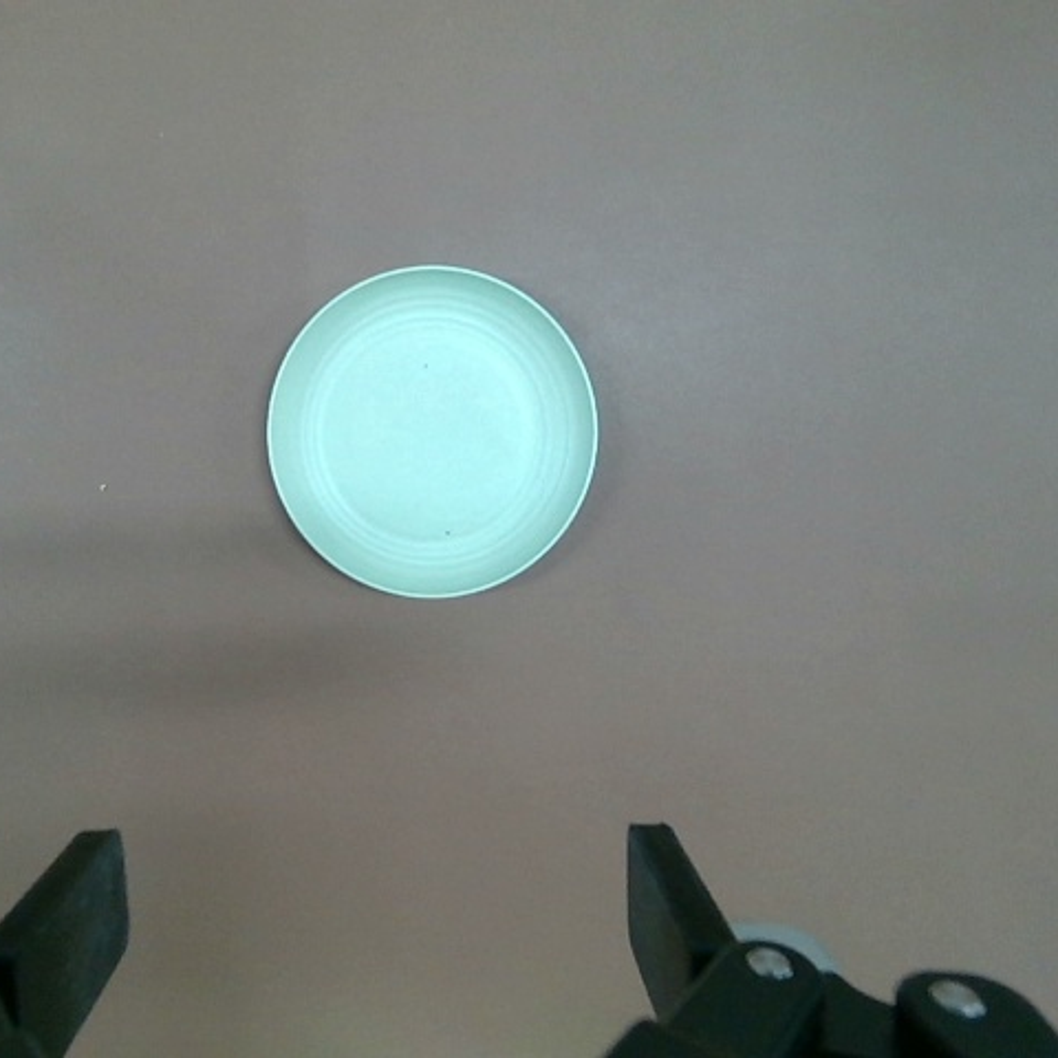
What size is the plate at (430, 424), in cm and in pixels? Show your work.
Physical size ~ 22.4 cm
Opposite edges: (432, 267), (432, 596)
Size in pixels = 596 - 267 = 329 px
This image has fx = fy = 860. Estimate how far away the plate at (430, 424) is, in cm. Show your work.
Depth = focal length * physical size / size in pixels = 860 * 22.4 / 329 = 58.6 cm
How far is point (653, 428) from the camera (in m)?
0.598
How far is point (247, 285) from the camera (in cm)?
58.6
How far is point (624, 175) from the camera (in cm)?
57.4
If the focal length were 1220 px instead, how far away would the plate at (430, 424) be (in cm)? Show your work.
Depth = focal length * physical size / size in pixels = 1220 * 22.4 / 329 = 83.1 cm
